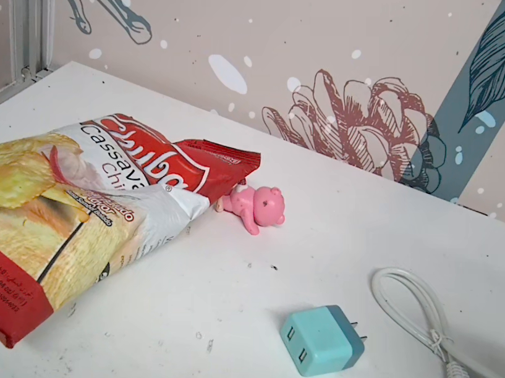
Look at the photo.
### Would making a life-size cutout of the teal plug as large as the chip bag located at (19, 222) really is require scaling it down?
No

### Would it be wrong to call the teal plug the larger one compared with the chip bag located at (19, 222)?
Yes

